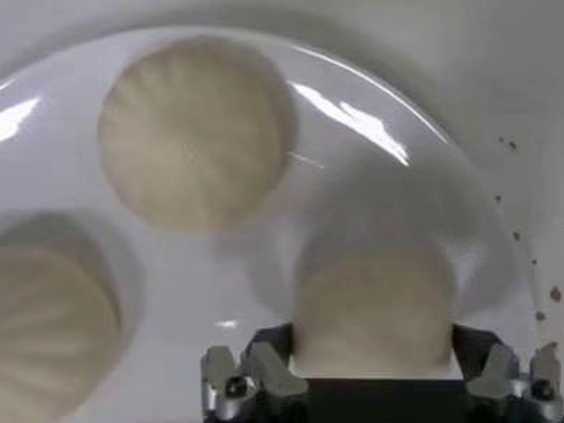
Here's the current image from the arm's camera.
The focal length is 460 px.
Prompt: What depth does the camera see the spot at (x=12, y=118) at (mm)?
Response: Depth: 236 millimeters.

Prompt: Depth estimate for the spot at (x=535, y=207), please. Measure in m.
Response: Around 0.234 meters.

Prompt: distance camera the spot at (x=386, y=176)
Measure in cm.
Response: About 23.2 centimeters from the camera.

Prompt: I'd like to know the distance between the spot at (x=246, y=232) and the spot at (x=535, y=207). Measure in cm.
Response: I'd say 15.5 centimeters.

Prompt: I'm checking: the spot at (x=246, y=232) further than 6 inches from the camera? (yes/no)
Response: yes

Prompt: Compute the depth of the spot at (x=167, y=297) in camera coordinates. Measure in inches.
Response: About 9.6 inches from the camera.

